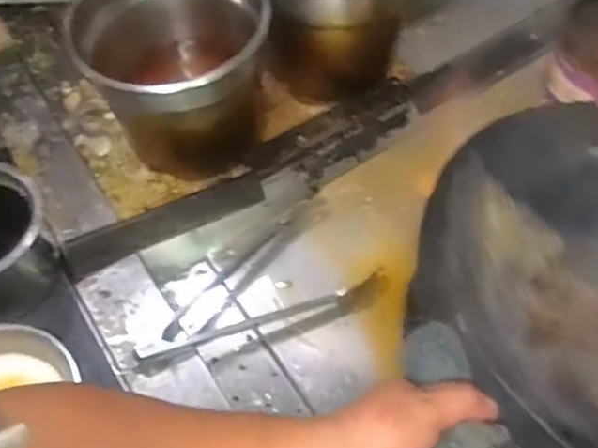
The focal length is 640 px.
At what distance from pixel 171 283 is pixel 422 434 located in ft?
1.496

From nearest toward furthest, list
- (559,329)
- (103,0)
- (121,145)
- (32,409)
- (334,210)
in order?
(32,409), (559,329), (103,0), (334,210), (121,145)

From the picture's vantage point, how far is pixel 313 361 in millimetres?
742

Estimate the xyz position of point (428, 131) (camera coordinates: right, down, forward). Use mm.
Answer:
(183, -131, 896)

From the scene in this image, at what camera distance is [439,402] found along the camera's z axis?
1.426 ft

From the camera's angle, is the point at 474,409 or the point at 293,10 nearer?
the point at 474,409

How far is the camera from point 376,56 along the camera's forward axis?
90.2 cm

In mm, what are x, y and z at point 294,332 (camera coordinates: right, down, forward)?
(-5, 126, 754)

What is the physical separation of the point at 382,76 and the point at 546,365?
0.474 m

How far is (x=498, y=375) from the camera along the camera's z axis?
0.586 meters

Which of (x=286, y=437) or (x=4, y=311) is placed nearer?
(x=286, y=437)

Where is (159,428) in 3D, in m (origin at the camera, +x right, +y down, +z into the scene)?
(-0.081, 0.119, 0.378)

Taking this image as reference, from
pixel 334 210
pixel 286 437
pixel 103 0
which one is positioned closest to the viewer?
pixel 286 437

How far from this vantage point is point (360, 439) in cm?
40.7

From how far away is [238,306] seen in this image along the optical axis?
0.761 meters

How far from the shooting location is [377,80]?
92.4 centimetres

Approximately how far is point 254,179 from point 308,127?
0.343ft

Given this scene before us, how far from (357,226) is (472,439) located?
40.9 centimetres

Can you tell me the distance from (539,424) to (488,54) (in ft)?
1.933

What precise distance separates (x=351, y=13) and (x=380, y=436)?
0.548 m

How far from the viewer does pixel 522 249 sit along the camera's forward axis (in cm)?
69.1

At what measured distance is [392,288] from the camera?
759 millimetres

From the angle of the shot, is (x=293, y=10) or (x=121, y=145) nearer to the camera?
(x=293, y=10)
